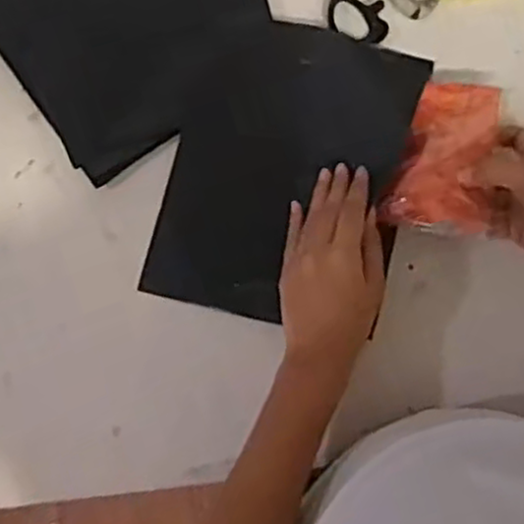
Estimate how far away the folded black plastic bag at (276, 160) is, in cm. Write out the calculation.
Endpoints: (328, 30), (238, 316)
Physical span ≈ 23.5 cm
Apparent span = sqrt((328 - 238)^2 + (316 - 30)^2) = 300 px
Focal length ≈ 760 px
Distance from the camera = focal length * physical span / apparent span = 760 * 23.5 / 300 = 59.5 cm
